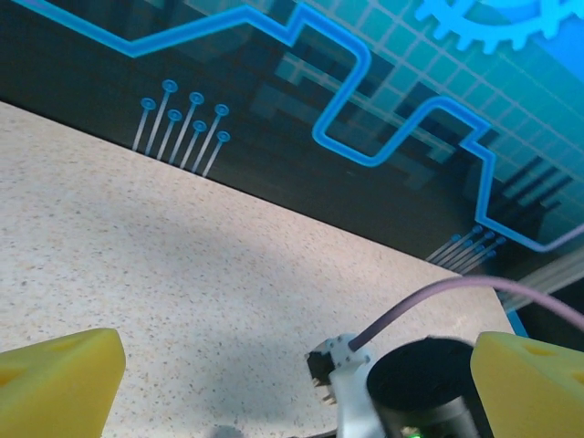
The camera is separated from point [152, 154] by 0.54m.
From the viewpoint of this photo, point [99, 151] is 0.50m away.
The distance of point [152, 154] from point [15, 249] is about 0.23m.
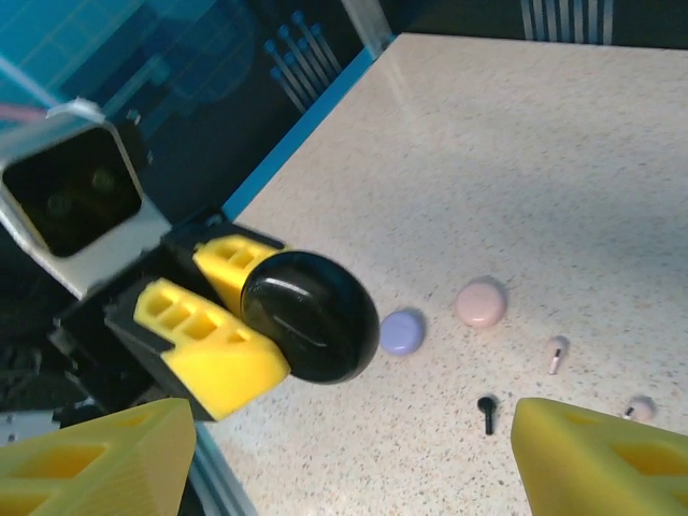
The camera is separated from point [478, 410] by 0.39m.
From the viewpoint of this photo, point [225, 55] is 0.68m away.
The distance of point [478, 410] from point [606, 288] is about 0.16m.
